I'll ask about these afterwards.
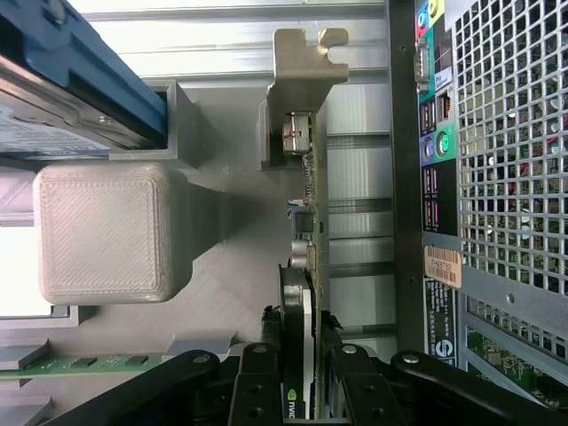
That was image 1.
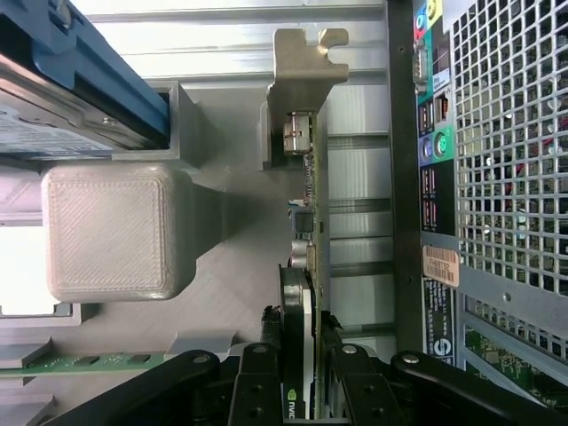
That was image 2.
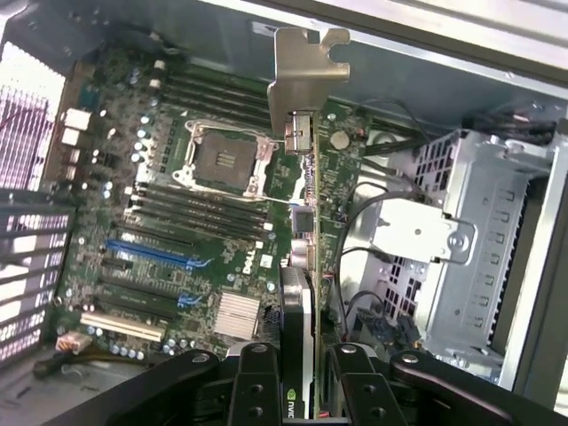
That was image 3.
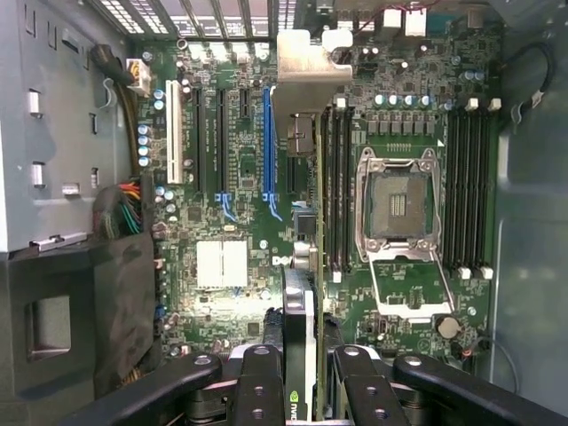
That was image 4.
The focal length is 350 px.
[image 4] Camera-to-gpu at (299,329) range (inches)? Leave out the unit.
5.1

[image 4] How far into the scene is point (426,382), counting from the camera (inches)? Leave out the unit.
3.6

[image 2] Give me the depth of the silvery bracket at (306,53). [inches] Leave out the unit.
3.6

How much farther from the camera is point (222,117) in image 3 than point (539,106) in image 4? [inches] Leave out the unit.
4.1

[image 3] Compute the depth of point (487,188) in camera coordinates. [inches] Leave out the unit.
11.9

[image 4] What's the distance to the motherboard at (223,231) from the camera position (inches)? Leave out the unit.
12.3

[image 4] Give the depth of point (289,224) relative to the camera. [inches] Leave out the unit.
12.4

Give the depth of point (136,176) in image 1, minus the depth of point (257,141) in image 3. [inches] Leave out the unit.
-12.1

